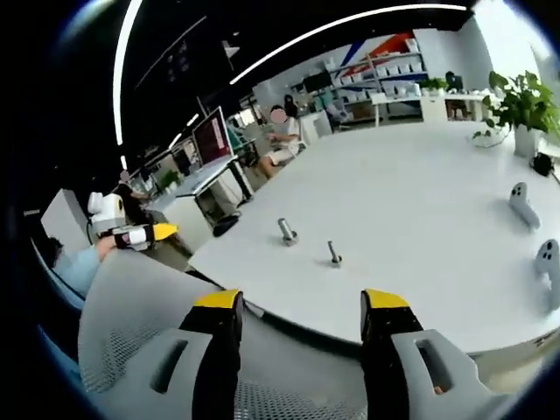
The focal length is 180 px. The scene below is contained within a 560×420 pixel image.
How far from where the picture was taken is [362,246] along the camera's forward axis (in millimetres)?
343

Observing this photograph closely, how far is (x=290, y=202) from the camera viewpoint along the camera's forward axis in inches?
24.30

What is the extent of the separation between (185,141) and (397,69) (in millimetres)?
5873

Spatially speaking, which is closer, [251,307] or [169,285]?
[169,285]

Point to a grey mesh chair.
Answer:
[131,332]

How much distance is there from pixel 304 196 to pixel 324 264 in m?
0.305

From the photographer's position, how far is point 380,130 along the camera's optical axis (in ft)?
3.045

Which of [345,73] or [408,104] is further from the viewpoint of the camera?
[345,73]

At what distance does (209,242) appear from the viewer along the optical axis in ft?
1.999

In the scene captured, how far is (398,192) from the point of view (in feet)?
1.405

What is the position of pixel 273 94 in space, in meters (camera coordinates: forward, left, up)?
(4.545, 0.560, 3.314)

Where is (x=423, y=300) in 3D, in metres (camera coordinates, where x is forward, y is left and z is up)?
(0.200, -0.193, -0.135)

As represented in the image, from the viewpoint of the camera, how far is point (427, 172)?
44.1cm

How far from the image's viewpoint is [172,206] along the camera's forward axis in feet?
5.528

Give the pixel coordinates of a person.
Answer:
[280,140]

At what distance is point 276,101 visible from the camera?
4.595 meters

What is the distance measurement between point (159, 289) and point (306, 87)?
4.067m

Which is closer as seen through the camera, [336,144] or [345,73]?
[336,144]

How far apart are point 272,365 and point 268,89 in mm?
5547
